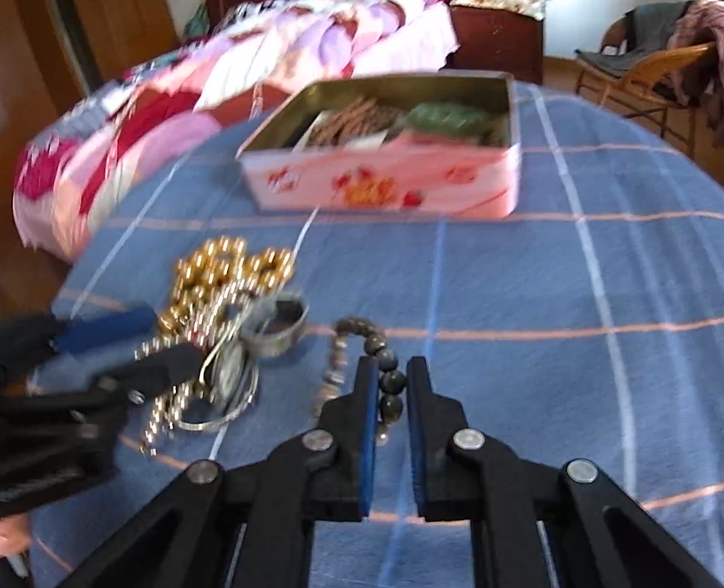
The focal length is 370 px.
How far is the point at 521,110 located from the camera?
11.86 inches

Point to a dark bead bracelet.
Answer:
(393,382)

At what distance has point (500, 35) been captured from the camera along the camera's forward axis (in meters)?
1.55

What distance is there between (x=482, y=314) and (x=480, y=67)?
2134 mm

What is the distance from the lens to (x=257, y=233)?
258 mm

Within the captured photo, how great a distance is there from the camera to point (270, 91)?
66.1cm

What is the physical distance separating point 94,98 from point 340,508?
78.36 inches

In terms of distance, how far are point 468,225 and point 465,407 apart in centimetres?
11.9

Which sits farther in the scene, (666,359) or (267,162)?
(267,162)

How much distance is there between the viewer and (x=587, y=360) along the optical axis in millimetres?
148

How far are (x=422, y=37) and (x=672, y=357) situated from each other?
1649 millimetres

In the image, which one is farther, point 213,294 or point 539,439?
point 213,294

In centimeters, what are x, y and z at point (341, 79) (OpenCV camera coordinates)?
(-2.3, -20.8, 32.0)

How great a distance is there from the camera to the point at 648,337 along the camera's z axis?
143mm

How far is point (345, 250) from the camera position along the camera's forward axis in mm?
230

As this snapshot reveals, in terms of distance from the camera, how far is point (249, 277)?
215mm

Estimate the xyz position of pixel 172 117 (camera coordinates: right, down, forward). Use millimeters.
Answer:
(-476, -426, 758)

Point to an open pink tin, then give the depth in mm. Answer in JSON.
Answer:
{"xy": [385, 182], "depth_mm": 230}
